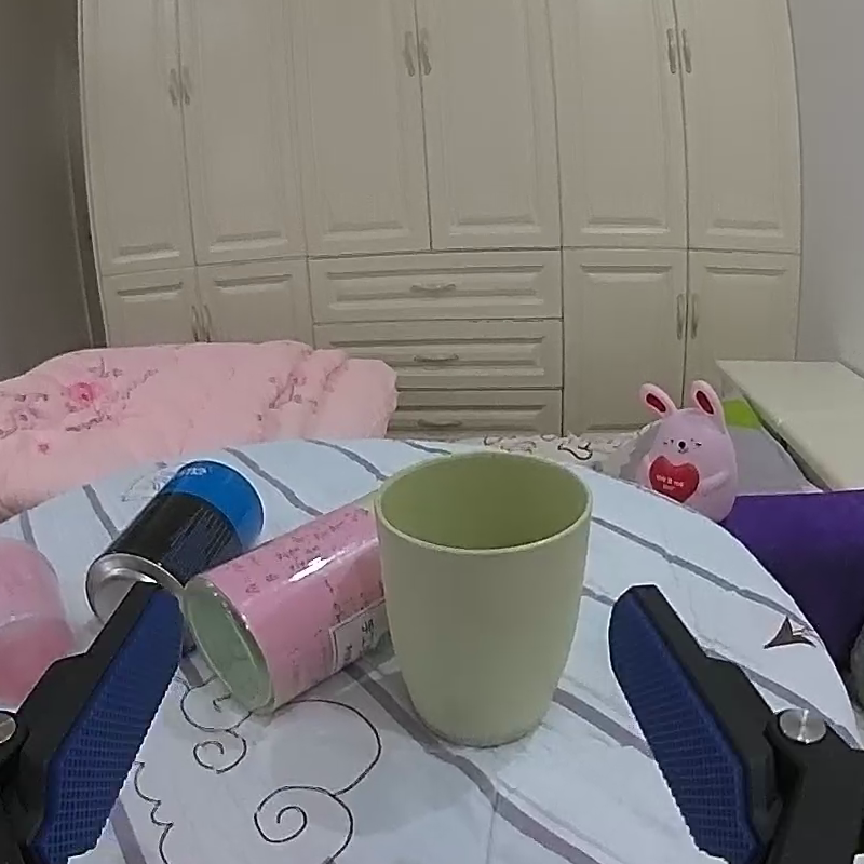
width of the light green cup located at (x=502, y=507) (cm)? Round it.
7 centimetres.
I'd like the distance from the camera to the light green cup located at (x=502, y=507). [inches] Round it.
10 inches.
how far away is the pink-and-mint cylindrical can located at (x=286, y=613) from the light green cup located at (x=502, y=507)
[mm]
97 millimetres.
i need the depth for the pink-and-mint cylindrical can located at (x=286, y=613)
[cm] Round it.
25 centimetres.
